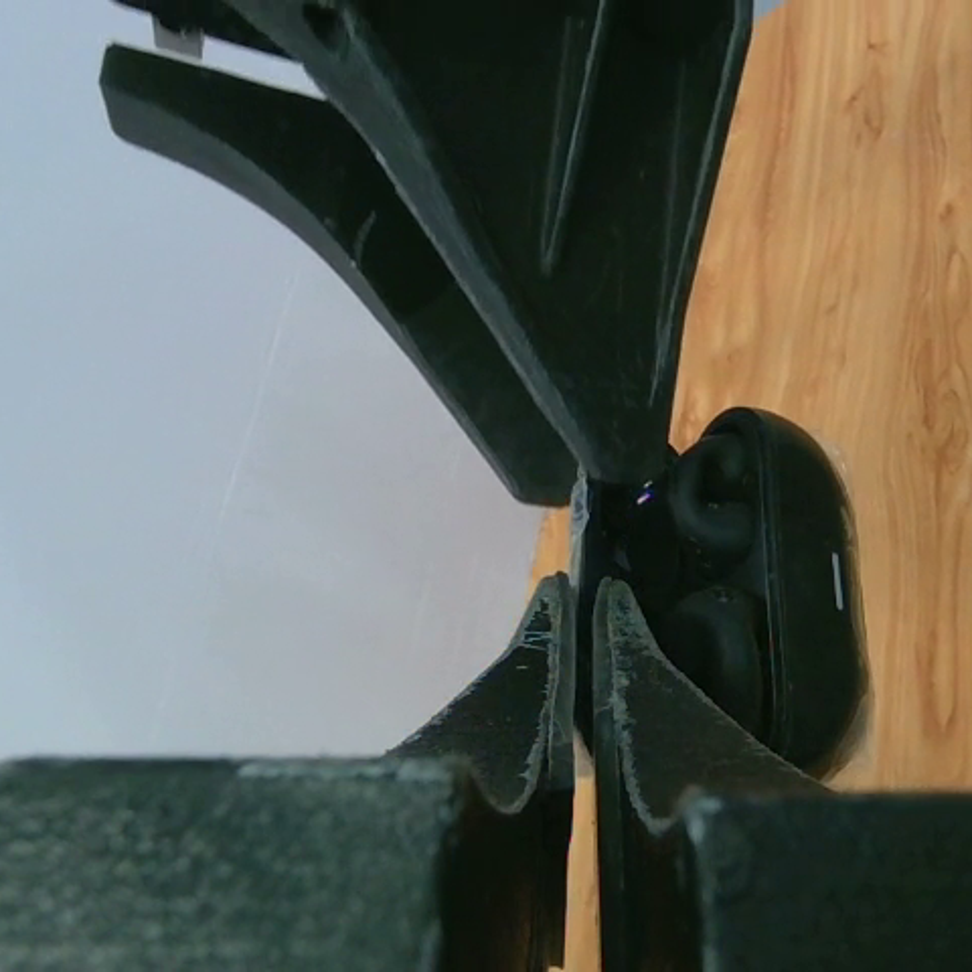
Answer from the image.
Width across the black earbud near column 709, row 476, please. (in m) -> Around 0.013 metres
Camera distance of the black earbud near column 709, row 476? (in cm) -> Around 15.1 centimetres
